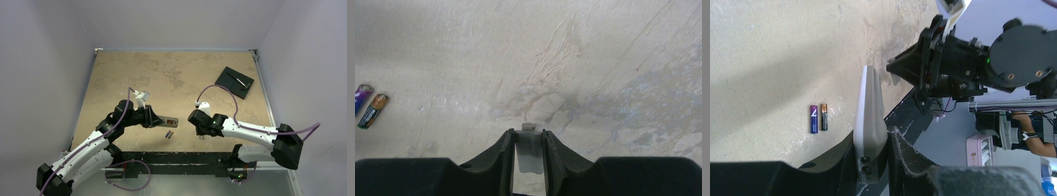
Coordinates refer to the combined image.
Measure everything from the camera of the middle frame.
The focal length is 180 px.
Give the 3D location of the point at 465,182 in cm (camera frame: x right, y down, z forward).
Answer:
(-1.6, 2.0, 4.3)

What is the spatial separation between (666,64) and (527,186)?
0.204m

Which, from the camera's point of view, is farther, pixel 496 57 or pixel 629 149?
pixel 629 149

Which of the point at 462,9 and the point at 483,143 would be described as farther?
the point at 483,143

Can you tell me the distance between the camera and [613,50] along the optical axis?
173mm

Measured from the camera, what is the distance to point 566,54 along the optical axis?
0.568ft

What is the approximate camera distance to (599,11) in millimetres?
163

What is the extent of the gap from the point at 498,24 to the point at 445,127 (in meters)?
0.121

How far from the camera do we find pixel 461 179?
4.1 cm

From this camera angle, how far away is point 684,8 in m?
0.164

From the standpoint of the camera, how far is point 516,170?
0.210 metres

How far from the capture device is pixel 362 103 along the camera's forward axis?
0.177m

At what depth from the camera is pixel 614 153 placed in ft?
0.677

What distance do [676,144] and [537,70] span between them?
0.606ft

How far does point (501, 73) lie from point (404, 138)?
5.15 inches

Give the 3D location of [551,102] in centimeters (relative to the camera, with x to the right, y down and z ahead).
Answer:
(2.0, 0.2, 18.7)
